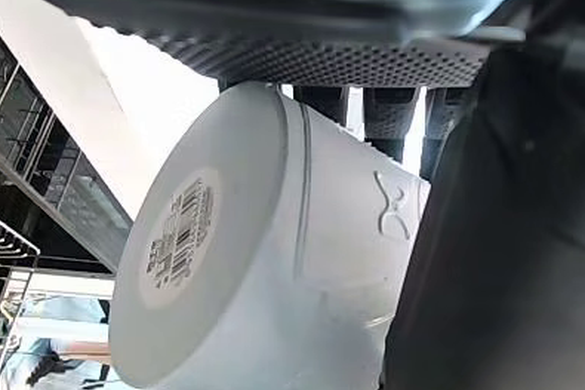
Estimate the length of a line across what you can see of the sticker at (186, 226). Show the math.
True size: about 2.9 cm
Endpoints: (155, 301), (209, 171)
Size in the image = sqrt((209 - 155)^2 + (301 - 171)^2) = 141 px
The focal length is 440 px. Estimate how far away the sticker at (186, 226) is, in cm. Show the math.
Distance = focal length * true size / size in the image = 440 * 2.9 / 141 = 9.0 cm
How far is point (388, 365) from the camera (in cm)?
6.4
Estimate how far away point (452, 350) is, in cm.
5.4
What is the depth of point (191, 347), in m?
0.076
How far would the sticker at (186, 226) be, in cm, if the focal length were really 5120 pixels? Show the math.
Distance = focal length * true size / size in the image = 5120 * 2.9 / 141 = 105.3 cm
